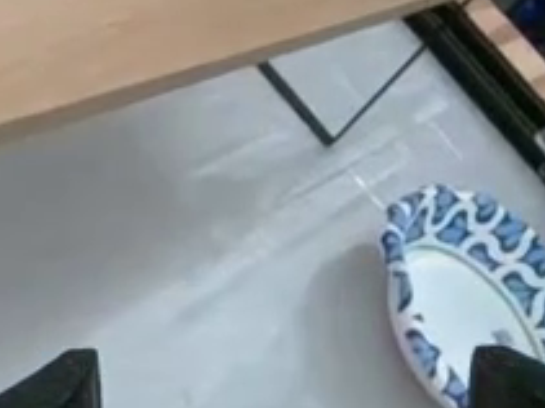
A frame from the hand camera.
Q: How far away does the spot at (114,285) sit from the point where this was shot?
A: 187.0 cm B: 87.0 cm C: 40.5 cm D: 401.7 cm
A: C
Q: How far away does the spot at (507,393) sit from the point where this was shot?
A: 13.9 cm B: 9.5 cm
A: B
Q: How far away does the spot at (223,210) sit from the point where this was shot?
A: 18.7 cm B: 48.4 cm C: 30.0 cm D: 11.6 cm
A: B
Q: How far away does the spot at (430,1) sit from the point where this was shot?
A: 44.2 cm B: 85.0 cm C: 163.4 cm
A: A
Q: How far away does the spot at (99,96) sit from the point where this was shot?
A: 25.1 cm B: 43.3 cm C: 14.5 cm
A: A
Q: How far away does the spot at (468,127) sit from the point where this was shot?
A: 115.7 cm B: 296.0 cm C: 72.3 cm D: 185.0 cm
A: C
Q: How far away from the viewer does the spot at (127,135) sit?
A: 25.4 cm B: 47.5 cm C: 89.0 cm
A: B
